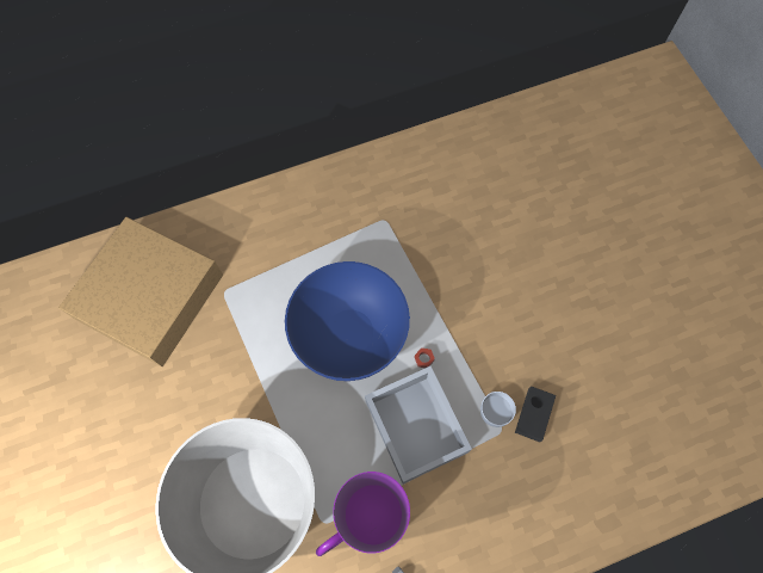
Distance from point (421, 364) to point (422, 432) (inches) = 4
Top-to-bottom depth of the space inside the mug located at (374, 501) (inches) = 4
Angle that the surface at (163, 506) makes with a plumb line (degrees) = 9
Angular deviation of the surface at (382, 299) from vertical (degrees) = 40
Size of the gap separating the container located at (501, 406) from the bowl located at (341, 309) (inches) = 5
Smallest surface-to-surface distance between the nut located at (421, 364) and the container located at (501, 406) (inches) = 4
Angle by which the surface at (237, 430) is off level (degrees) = 79
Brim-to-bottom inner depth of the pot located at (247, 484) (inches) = 4
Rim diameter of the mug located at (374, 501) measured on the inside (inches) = 4
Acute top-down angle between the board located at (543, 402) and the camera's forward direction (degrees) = 23
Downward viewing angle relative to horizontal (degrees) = 69
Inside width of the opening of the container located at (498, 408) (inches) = 2
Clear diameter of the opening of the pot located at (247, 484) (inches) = 7
